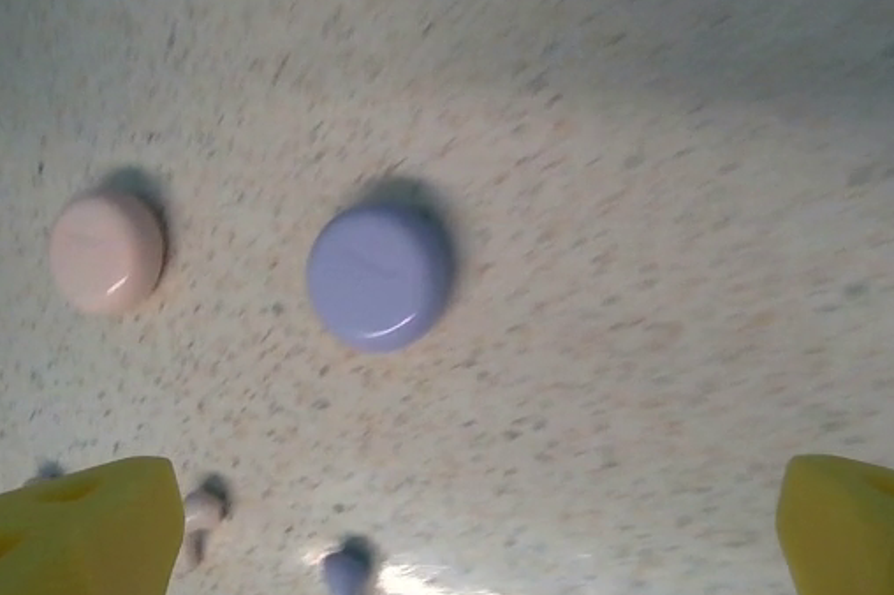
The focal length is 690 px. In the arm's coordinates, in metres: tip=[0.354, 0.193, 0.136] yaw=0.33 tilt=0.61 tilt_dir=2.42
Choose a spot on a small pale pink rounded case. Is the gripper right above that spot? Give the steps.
Small pale pink rounded case: pixel (106, 236)
Going straight down, the gripper lands at: (611, 371)
Error right in the picture ~ -0.185 m
Error up in the picture ~ 0.045 m
Picture right, in the arm's axes = (cos(yaw), sin(yaw)) = (cos(0.33), sin(0.33)) = (0.946, 0.324)
Picture up, in the arm's axes = (-sin(yaw), cos(yaw)) = (-0.324, 0.946)
Move = error right * picture right + error up * picture up = -0.185 * (0.946, 0.324) + 0.045 * (-0.324, 0.946) = (-0.190, -0.017) m
Goal = tip + move = (0.354, 0.193) + (-0.190, -0.017) = (0.164, 0.176) m
Length of the move = sqrt((-0.190)**2 + (-0.017)**2) = 0.191 m
Lined up (within 0.02 m)? 0.191 >= 0.02, so no
